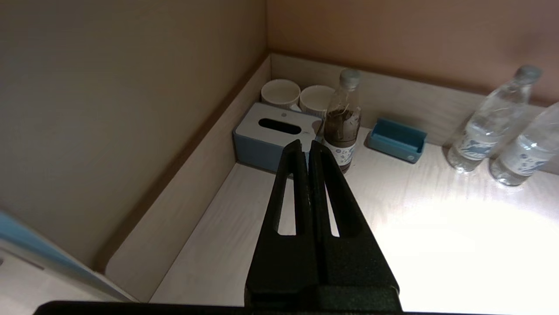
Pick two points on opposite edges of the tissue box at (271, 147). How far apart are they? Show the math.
Real size: about 13.1 cm
Edges: (266, 169), (282, 109)
Size in the image = sqrt((282 - 266)^2 + (169 - 109)^2) = 62 px
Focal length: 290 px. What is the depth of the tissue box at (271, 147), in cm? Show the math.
Depth = focal length * real size / size in the image = 290 * 13.1 / 62 = 61.3 cm
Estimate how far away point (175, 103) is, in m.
0.40
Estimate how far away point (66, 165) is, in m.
0.27
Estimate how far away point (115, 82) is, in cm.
29.3
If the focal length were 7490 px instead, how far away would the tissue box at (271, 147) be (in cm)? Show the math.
Depth = focal length * real size / size in the image = 7490 * 13.1 / 62 = 1582.6 cm
